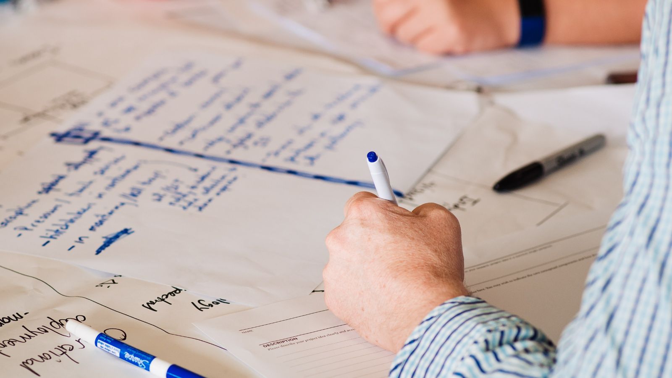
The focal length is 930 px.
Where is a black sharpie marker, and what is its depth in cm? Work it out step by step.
Location: (549, 163)
Edges: (494, 189), (605, 138)
Apparent span = √((605 − 494)² + (189 − 138)²) = 122 px
Real span ≈ 11.5 cm
Depth = focal length × real span ÷ apparent span = 930 × 11.5 ÷ 122 = 87.7 cm
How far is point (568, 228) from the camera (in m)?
0.792
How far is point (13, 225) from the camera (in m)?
0.815
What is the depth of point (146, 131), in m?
0.970
